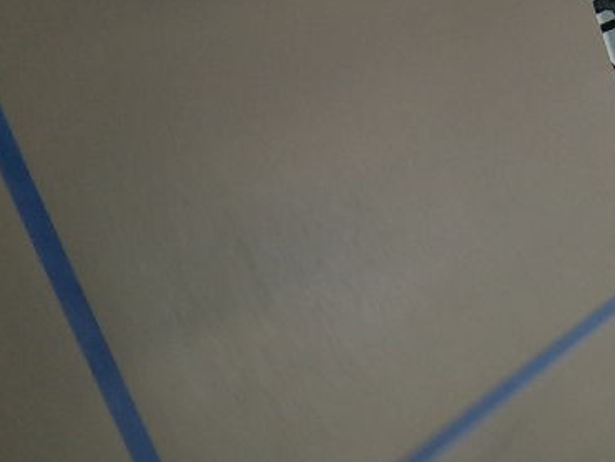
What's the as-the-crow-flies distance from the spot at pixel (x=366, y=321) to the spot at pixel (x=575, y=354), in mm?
162 mm.

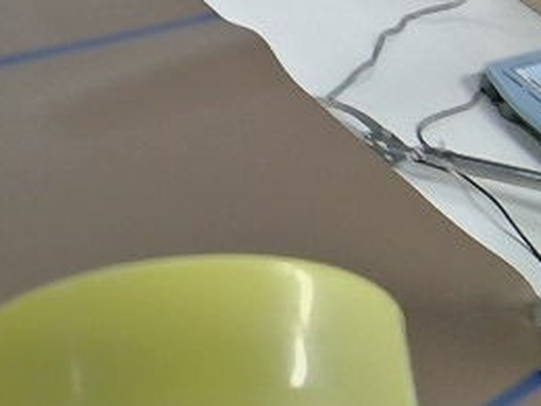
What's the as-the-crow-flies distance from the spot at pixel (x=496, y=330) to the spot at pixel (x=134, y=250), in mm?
245 mm.

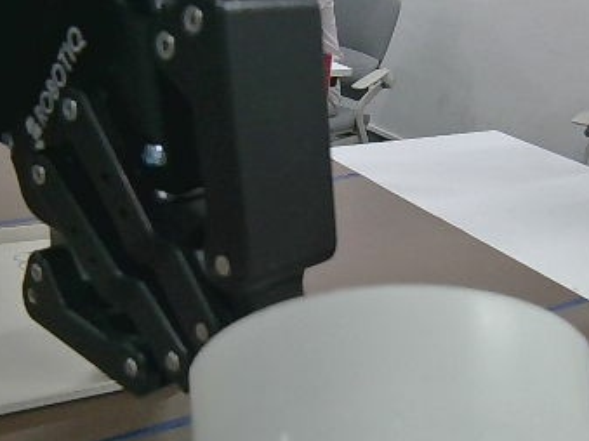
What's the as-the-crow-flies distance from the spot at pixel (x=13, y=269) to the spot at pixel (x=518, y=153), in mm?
1158 mm.

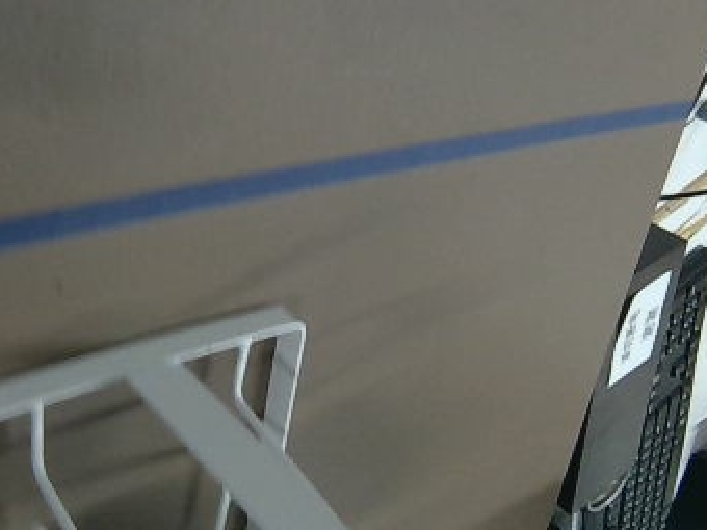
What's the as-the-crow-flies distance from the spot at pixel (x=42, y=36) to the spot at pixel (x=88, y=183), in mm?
46 mm.

